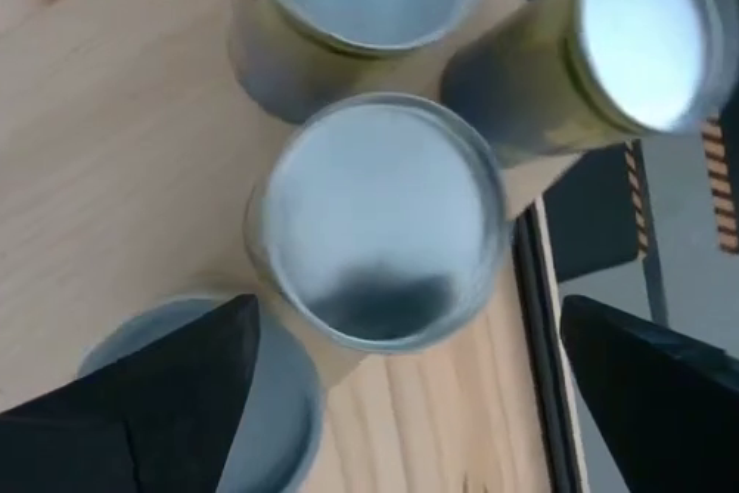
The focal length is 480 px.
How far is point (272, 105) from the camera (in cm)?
20.0
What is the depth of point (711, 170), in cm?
163.4
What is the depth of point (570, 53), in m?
0.148
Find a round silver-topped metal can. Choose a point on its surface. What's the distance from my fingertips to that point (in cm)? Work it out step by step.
Where the fingertips would meet: pixel (418, 312), depth: about 10.9 cm
Round silver-topped metal can: pixel (378, 214), depth: about 14.5 cm
Ahead = object depth - fingertip depth = 14.5 - 10.9 = 3.6 cm
Right of the fingertips: about -0.9 cm
Down from the fingertips: about -2.3 cm
Straight-line distance = sqrt(ahead^2 + right^2 + down^2) = sqrt(3.6^2 + (-0.9)^2 + (-2.3)^2) = 4.4 cm
